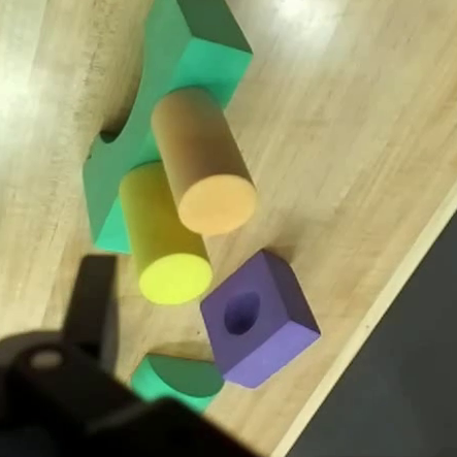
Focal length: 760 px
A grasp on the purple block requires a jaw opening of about 3.5 inches.
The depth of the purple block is 22.0 inches.
